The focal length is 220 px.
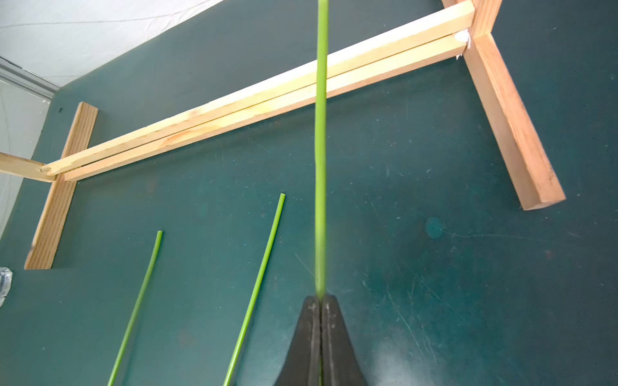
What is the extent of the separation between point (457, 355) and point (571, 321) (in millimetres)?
66

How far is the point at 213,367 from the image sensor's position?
0.194 meters

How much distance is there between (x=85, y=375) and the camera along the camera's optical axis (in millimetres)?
243

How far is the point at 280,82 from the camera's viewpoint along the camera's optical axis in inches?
8.69

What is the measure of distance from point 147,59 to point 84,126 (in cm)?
16.3

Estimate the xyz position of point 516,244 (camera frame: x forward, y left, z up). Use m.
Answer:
(0.146, -0.135, -0.036)

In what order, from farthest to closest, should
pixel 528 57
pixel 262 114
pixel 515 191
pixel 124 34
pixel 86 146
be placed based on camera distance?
1. pixel 124 34
2. pixel 86 146
3. pixel 262 114
4. pixel 528 57
5. pixel 515 191

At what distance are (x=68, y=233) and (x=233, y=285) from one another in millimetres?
335

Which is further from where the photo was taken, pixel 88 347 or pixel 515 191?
pixel 88 347

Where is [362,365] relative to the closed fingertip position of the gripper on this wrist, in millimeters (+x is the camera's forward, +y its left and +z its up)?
(61, -33, -69)

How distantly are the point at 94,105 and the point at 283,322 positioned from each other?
1.836ft

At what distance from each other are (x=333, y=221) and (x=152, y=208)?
9.85 inches

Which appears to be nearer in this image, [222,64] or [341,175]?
[341,175]

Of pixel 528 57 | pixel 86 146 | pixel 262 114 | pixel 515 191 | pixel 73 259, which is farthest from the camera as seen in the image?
pixel 86 146

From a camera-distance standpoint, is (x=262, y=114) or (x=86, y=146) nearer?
(x=262, y=114)

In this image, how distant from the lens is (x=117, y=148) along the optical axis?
12.01 inches

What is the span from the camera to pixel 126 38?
0.456 m

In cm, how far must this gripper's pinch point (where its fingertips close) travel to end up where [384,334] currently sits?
9.3

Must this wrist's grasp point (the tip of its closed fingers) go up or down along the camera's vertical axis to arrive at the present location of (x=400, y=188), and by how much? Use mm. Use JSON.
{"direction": "up", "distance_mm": 50}

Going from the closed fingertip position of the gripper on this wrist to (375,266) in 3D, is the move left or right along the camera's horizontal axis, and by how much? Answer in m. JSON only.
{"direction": "right", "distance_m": 0.046}

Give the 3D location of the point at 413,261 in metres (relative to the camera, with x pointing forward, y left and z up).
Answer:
(0.164, -0.074, -0.052)

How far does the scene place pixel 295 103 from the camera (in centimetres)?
23.8

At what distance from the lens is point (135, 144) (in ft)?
0.977

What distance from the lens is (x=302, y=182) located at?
21.8 cm

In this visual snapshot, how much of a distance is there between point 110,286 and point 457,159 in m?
0.406

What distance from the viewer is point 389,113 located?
20.7 centimetres

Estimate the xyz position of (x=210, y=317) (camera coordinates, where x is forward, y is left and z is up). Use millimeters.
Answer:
(210, 102, -117)
